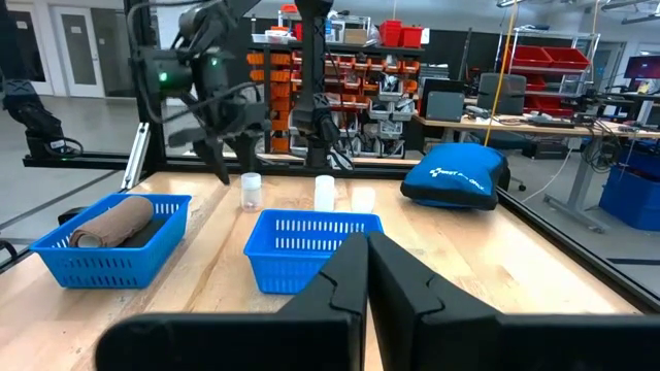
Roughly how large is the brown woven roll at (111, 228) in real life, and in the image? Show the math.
Physical size ≈ 9.9 cm
Opposite edges: (79, 247), (151, 205)
Size in the image = √((151 - 79)² + (247 - 205)²) = 83 px
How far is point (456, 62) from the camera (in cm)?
355.2
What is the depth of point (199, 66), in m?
0.502
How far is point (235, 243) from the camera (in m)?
0.464
